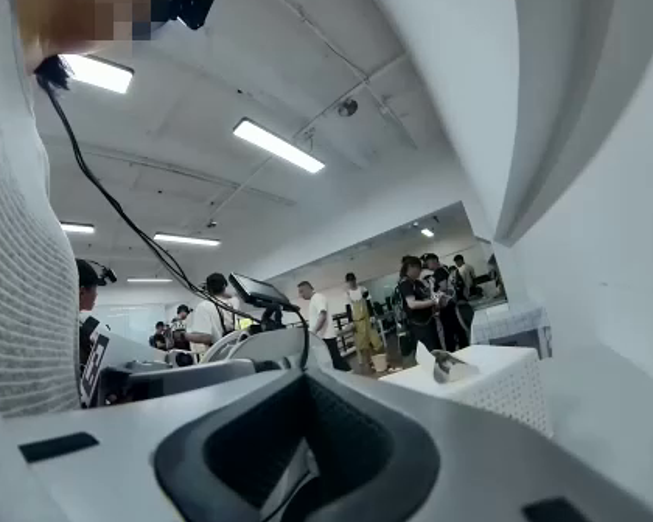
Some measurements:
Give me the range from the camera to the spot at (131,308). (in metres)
4.635 m.
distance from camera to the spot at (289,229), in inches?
183.4 in.
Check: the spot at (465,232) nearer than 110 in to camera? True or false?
False.
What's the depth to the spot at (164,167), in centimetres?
264.0 cm.
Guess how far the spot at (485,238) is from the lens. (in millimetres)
2673 mm.
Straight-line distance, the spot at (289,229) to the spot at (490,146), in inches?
159.5 in.
